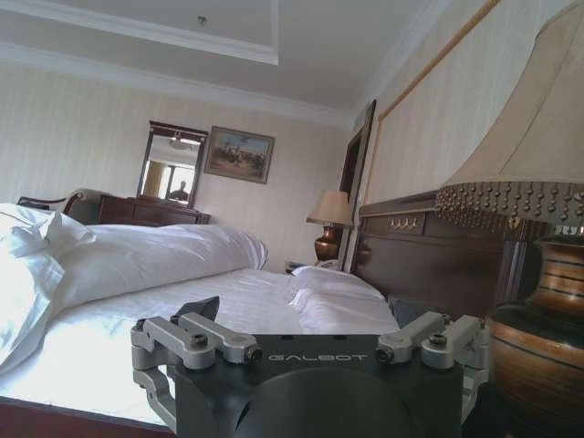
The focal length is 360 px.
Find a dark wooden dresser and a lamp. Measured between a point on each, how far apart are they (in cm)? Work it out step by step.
Dark wooden dresser: pixel (116, 210), depth ≈ 401.4 cm
Lamp: pixel (331, 212), depth ≈ 314.4 cm
Offset across the image ≈ 232.1 cm
Depth offset = 401.4 - 314.4 = 87.0 cm
Distance = √(offset across the image² + depth offset²) = √(232.1² + 87.0²) = 247.9 cm
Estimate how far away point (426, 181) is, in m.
1.756
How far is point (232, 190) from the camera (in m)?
4.536
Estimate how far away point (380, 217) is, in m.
2.275
